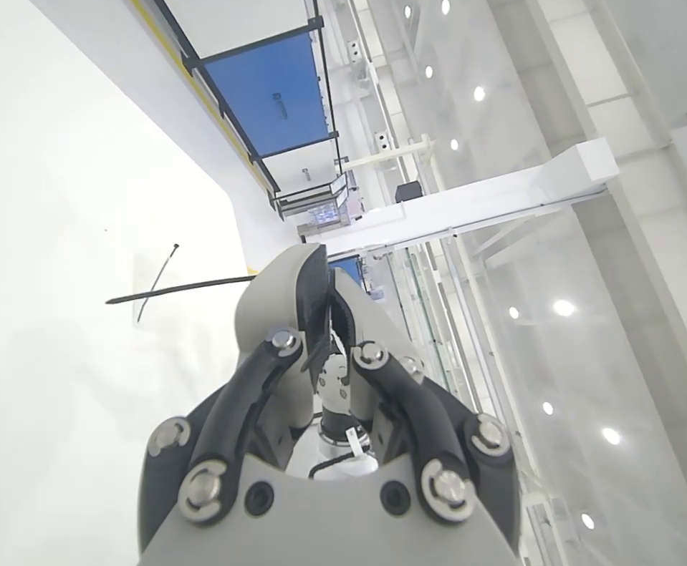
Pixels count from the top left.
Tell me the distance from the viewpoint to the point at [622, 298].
Maybe 2.99 meters.
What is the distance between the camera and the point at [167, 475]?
Roughly 0.07 meters from the viewpoint.
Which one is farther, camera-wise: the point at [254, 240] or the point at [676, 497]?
The more distant is the point at [676, 497].
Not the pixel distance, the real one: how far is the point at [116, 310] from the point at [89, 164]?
~0.15 meters
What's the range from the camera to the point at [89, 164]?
0.30 meters or so.
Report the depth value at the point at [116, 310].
Somewhere near 0.31 meters.
